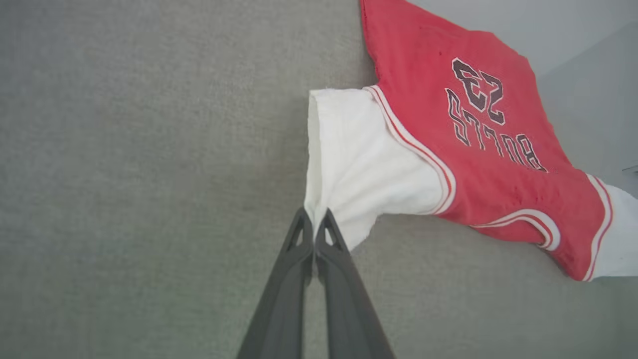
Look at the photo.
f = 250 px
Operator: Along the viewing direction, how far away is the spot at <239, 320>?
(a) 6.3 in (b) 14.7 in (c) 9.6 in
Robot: a
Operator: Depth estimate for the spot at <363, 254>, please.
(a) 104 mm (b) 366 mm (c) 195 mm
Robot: c
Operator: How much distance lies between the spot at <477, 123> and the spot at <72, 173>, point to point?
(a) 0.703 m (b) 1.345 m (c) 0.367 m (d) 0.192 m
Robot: c
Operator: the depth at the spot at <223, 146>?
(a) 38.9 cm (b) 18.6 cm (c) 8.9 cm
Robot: b
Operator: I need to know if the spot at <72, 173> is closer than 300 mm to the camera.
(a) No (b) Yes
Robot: b
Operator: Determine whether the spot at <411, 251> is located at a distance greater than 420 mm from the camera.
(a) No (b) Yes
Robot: a
